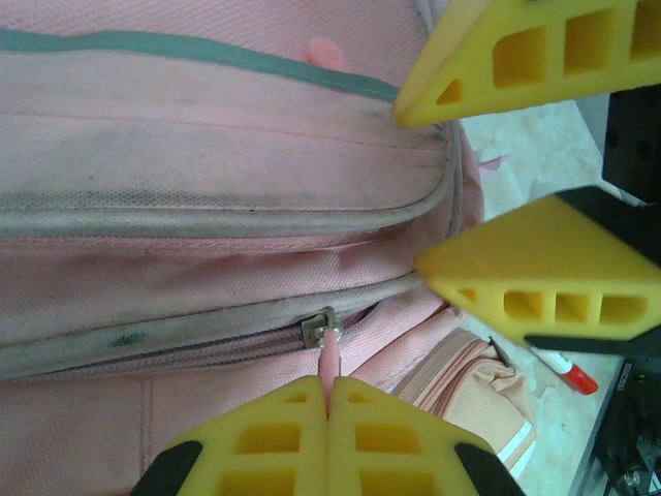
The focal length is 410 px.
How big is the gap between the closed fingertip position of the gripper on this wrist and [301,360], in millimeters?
28

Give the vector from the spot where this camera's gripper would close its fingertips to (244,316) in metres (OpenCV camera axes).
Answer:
(-0.021, -0.018, 0.010)

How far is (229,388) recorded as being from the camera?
0.112 meters

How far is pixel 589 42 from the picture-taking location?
7.9cm

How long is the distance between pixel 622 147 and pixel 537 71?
71mm

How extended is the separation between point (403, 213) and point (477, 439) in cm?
7.0

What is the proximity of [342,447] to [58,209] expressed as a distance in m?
0.071

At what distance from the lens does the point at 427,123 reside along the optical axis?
9.7 centimetres

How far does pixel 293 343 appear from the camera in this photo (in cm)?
11.9

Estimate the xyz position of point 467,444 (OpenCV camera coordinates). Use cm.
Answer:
(2.3, 3.0, 6.3)

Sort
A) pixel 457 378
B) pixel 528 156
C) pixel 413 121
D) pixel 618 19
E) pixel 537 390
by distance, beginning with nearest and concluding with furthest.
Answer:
pixel 618 19 → pixel 413 121 → pixel 457 378 → pixel 537 390 → pixel 528 156

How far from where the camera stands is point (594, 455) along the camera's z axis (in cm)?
33.8

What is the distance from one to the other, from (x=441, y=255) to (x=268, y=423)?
7.8 centimetres

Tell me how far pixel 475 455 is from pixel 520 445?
0.236 m

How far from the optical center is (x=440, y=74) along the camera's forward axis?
87 mm

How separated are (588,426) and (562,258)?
31.7cm

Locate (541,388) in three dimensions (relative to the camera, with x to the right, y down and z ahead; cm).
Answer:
(17.3, 10.8, 31.9)

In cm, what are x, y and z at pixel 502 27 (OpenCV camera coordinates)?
(3.5, -4.4, 7.9)

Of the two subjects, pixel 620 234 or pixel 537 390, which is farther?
pixel 537 390

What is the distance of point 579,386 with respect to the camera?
1.096 ft

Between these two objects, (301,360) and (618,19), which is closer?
(618,19)

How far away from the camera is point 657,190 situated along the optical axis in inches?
4.85

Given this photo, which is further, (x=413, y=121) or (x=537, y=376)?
(x=537, y=376)

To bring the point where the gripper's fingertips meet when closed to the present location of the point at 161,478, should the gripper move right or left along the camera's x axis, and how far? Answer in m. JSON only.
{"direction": "left", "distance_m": 0.023}

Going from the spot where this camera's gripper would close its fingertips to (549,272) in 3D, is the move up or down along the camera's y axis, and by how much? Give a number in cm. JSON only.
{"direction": "up", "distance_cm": 2.9}

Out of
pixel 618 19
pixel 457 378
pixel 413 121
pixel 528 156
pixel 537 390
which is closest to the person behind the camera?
pixel 618 19

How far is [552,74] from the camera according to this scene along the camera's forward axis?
0.266ft
